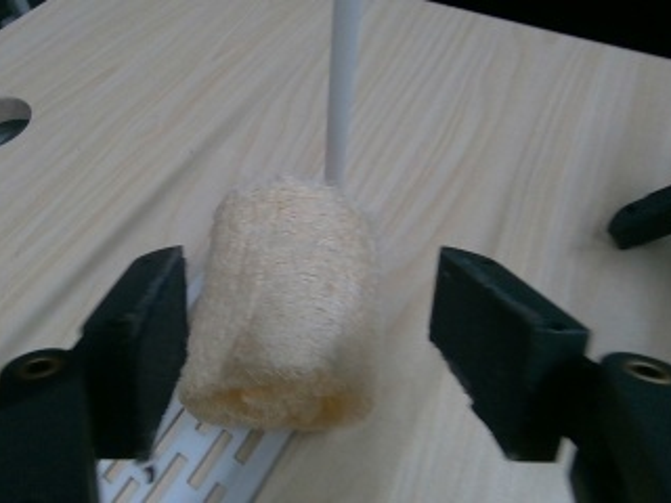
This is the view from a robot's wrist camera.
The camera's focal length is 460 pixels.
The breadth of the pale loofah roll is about 5.4 cm.
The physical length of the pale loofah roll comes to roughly 8.2 cm.
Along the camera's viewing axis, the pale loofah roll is 12.7 cm out.
